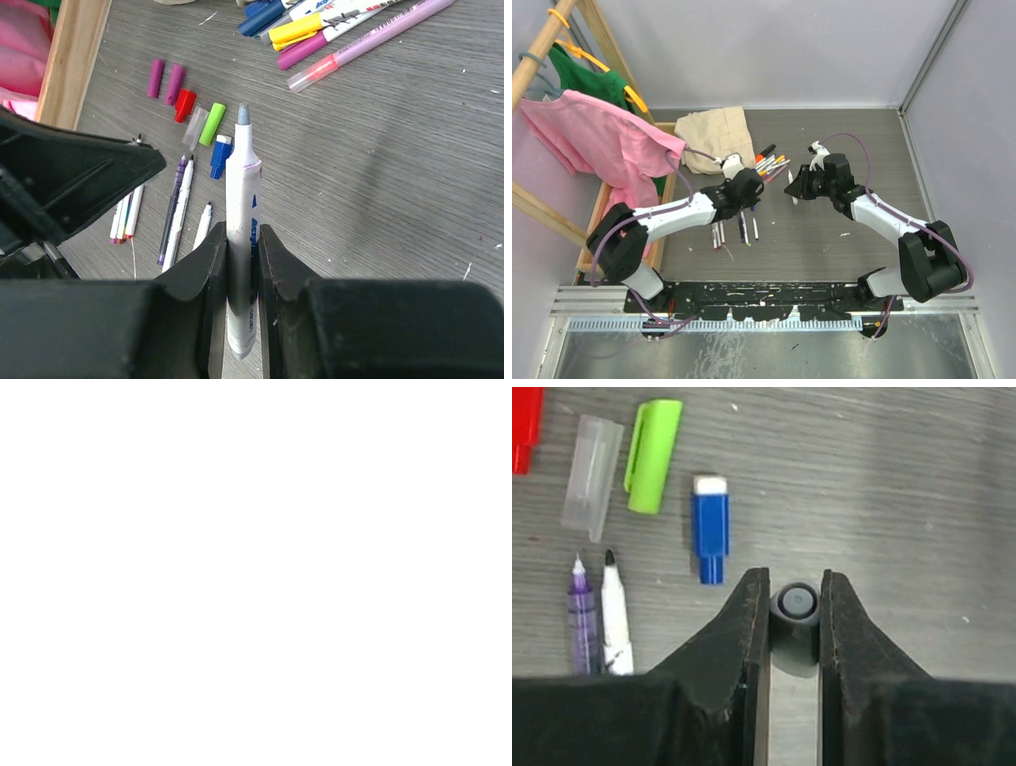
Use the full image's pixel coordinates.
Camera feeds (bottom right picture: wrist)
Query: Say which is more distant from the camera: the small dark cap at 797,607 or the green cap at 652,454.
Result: the green cap
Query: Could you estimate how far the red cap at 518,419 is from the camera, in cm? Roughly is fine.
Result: around 18 centimeters
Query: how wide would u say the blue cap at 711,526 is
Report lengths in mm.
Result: around 14 millimeters
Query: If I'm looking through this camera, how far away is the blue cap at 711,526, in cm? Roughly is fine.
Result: around 21 centimeters
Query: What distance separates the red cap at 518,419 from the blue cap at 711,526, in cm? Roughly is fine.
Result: around 7 centimeters
